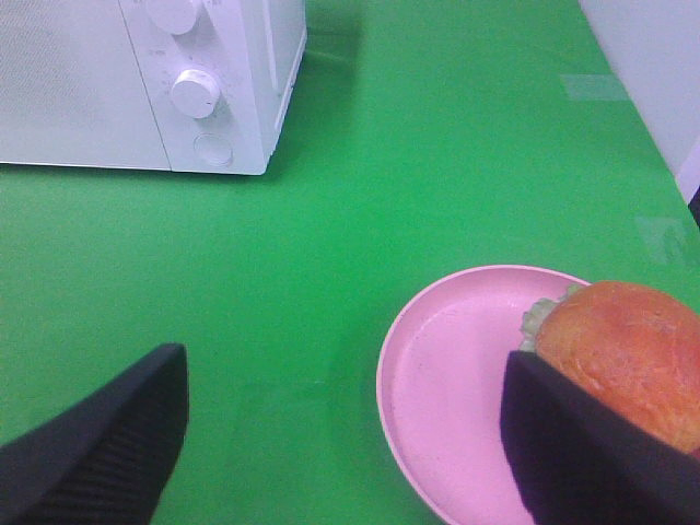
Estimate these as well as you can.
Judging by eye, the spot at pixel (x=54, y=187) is 21.2 in from the camera.
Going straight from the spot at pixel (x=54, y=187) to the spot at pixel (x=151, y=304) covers 7.5 in.
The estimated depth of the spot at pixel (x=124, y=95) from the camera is 18.6 in.
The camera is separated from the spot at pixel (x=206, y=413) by 14.9 in.
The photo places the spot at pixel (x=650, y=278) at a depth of 18.1 in.
